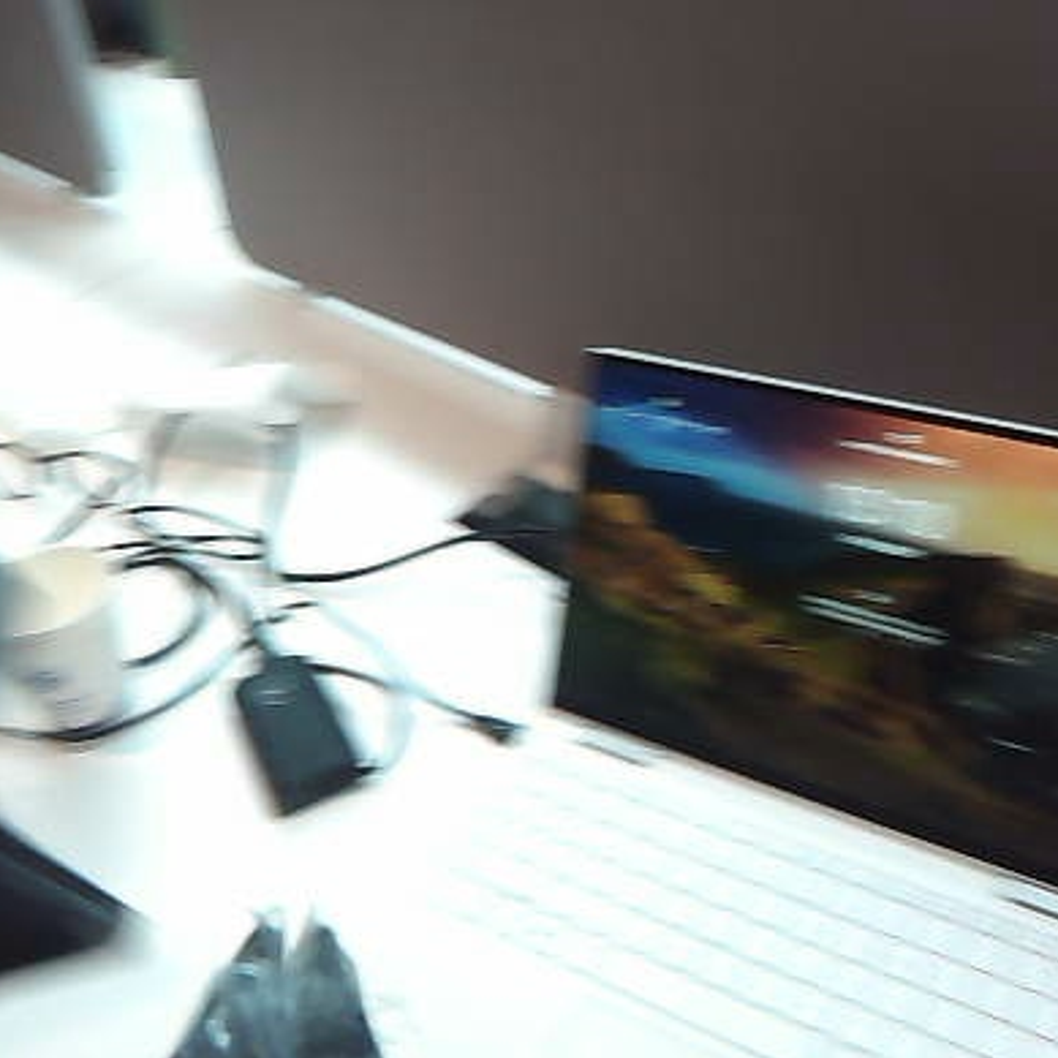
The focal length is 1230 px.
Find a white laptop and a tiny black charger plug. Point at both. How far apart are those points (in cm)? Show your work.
White laptop: at (839, 836), depth ≈ 57.5 cm
Tiny black charger plug: at (303, 746), depth ≈ 64.8 cm
Difference in the image plane ≈ 25.5 cm
Depth difference = 64.8 - 57.5 = 7.3 cm
Straight-line distance = √(difference in the image plane² + depth difference²) = √(25.5² + 7.3²) = 26.5 cm
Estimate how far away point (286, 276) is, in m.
1.08
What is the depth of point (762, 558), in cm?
57.8
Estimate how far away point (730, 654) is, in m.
0.60
